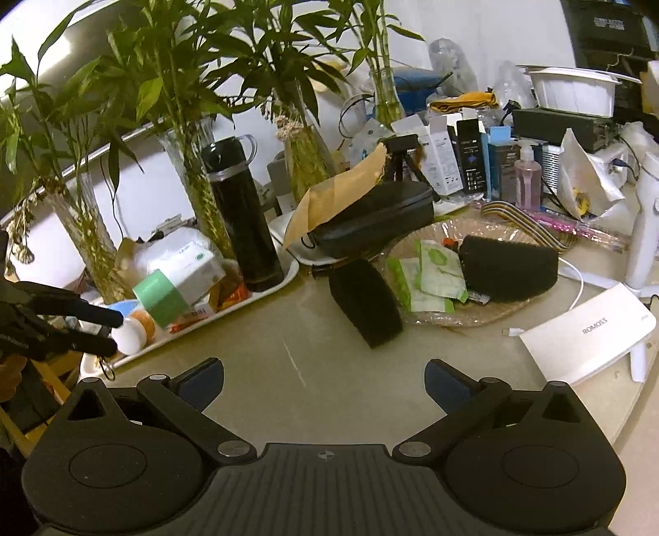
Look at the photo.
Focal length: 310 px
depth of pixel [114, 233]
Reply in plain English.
Pixel [114, 233] is at a depth of 95.1 centimeters.
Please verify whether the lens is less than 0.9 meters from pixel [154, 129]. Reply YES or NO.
YES
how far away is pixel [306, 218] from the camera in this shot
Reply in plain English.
The camera sees pixel [306, 218] at a depth of 46.2 centimeters.
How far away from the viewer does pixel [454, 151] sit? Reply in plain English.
Seen from the camera, pixel [454, 151] lies at a depth of 56.3 centimeters.
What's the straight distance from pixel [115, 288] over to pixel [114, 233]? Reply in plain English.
From pixel [115, 288] to pixel [114, 233] it is 59.9 centimeters.
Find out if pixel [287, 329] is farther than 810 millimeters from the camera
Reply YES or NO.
NO
